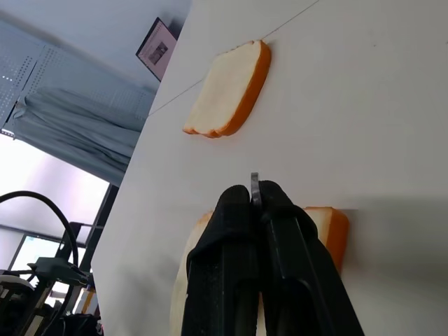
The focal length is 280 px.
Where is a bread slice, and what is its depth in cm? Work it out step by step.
Position in the image: (236, 75)
Opposite edges: (209, 136), (252, 41)
Span in pixels = √((252 − 209)² + (136 − 41)²) = 104 px
Actual span ≈ 10.4 cm
Depth = focal length × actual span ÷ span in pixels = 280 × 10.4 ÷ 104 = 28.0 cm
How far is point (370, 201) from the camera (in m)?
0.124
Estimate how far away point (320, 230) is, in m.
0.125
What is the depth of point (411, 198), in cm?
11.0
